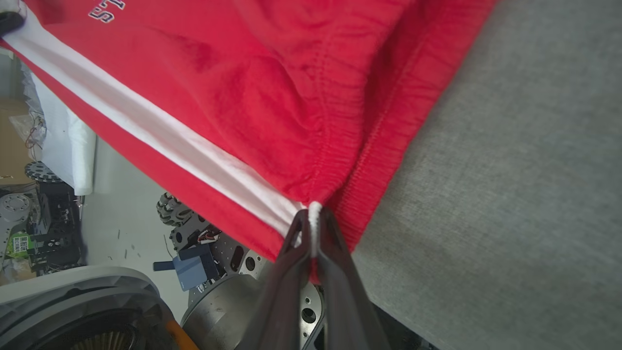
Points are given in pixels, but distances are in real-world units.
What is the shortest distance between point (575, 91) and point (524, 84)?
12mm

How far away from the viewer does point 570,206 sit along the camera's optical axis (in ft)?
0.207

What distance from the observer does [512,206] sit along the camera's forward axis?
7.1 cm

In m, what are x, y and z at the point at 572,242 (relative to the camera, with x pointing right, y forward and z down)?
(0.074, 0.063, 0.019)

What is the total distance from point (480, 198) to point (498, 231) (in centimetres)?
1.1

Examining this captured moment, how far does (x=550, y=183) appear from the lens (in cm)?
6.6

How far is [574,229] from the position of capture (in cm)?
6.3

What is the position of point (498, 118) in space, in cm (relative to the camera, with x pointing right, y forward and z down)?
(5.7, 7.1, -1.7)

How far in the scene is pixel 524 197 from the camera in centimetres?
6.9

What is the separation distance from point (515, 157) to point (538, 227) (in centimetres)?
2.2

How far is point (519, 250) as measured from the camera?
70mm

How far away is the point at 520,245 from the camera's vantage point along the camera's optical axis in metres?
0.070

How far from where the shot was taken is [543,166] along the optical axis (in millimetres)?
67

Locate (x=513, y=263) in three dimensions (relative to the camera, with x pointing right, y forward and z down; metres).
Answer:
(0.063, 0.072, 0.028)

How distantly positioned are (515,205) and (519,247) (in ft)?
0.041

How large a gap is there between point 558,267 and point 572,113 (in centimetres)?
4.3

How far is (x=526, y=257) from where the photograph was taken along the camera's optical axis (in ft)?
0.228
